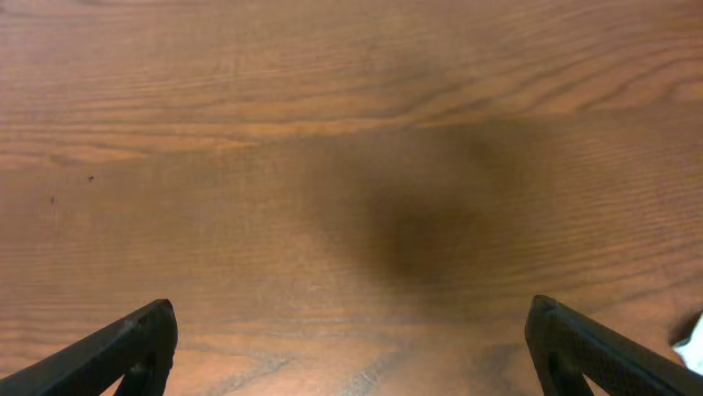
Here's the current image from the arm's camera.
> Estimate the camera's range to the spot at pixel (582, 118). Tell me briefly.
Somewhere near 0.302 meters.
> the depth at the spot at pixel (321, 328)? Tell me briefly.
I'd estimate 0.256 meters.
> From the spot at pixel (582, 118), how far is the spot at pixel (657, 19)? Tell me briefly.
The distance is about 0.141 meters.
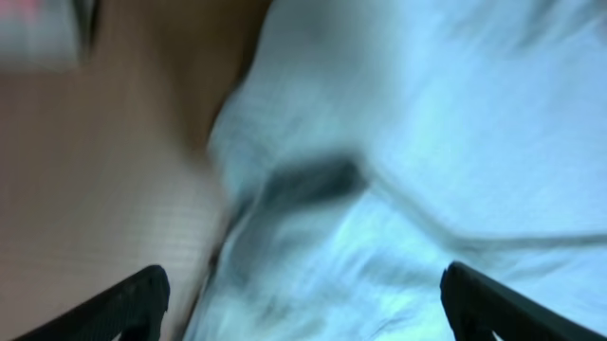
> Estimate the camera's range to the spot at pixel (73, 242). Tell me briefly.
Somewhere near 0.183 meters.
> the depth at the spot at pixel (493, 252)? Tell me briefly.
I'd estimate 0.261 meters.
> From the spot at pixel (73, 242), how far is the spot at pixel (157, 310)? Tell me briefly.
The distance is about 0.134 meters.
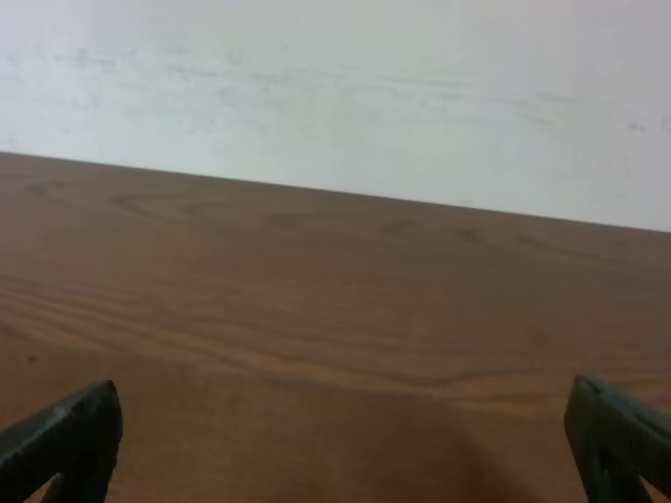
> Estimate the camera's range to the spot at pixel (418, 428). Tell me briefly.
Somewhere near 0.295 meters.
> the depth at the spot at pixel (469, 140)? Tell me briefly.
I'd estimate 0.552 meters.
> From the spot at pixel (372, 334), how far is the spot at pixel (95, 260)? Tell me briefly.
The distance is about 0.273 meters.
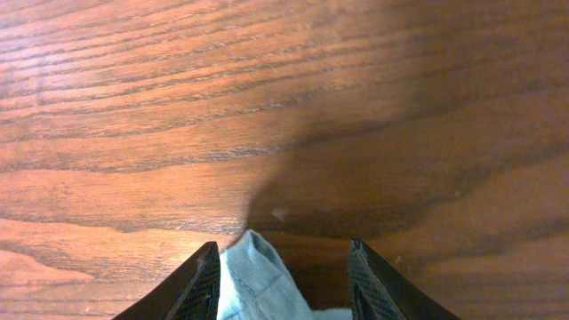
> Estimate the camera's range to the spot at pixel (133, 110). Tell me briefly.
Somewhere near 0.131 meters.
> the depth at the spot at pixel (196, 209)? Tell me briefly.
I'd estimate 0.120 meters.
> From the spot at pixel (333, 184), how far is the spot at pixel (192, 193)? Tell me briefly.
The distance is about 0.059 meters.
